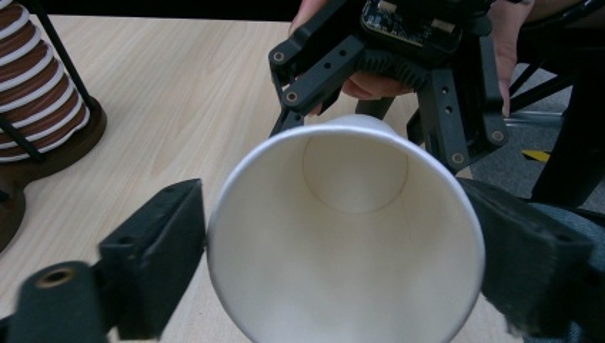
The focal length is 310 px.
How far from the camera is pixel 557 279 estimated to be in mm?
60

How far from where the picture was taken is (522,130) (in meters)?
1.15

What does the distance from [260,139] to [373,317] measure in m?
0.20

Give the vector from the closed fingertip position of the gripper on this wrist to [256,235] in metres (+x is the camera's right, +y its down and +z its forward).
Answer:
(-0.025, 0.013, -0.014)

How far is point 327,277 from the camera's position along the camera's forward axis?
0.11 meters

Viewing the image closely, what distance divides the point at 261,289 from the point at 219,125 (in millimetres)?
220

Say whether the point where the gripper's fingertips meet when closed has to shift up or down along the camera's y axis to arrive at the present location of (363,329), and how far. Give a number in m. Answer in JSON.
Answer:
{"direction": "down", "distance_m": 0.040}

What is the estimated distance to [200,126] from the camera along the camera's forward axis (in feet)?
0.94

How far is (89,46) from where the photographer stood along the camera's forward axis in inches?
15.08

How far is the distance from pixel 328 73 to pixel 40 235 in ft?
0.75

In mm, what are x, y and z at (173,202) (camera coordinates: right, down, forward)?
(-33, 8, 79)

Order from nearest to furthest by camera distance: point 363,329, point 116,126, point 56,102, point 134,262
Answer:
point 134,262 → point 363,329 → point 56,102 → point 116,126

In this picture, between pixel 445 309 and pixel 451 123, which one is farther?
pixel 451 123

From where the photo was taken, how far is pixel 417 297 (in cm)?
8.9

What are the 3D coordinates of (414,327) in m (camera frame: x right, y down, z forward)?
(0.031, 0.043, 0.084)

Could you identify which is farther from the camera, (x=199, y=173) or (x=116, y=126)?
(x=116, y=126)

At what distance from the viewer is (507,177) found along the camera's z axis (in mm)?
1009

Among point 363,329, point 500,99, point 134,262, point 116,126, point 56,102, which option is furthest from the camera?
point 116,126

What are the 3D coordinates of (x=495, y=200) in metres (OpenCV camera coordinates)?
(0.049, 0.007, 0.078)

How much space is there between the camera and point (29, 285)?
0.191 feet

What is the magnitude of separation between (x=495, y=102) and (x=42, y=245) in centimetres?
28.8

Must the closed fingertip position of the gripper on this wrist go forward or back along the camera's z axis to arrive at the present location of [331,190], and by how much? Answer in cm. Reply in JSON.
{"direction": "forward", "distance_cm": 3.7}

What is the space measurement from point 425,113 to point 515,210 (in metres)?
0.09

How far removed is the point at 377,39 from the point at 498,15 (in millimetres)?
65

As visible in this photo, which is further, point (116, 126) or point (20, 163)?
point (116, 126)

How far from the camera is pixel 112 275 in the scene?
63 mm

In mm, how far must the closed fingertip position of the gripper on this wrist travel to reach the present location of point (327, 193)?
39
